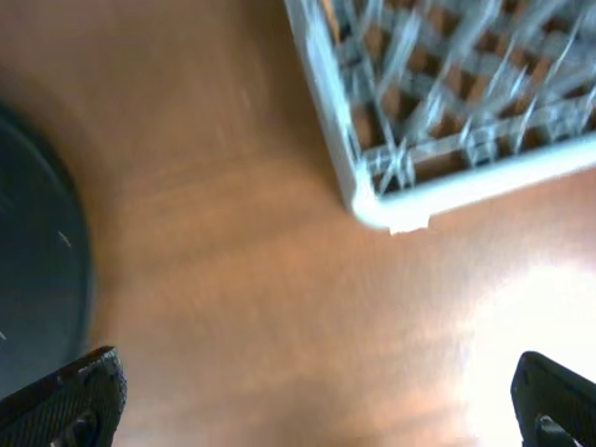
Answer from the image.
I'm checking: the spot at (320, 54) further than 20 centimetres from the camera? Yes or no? yes
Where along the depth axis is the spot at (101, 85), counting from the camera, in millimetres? around 366 millimetres
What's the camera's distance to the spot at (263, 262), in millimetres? around 353 millimetres
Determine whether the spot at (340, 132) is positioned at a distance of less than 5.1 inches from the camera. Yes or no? no
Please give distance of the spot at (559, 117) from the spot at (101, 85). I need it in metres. around 0.394 metres
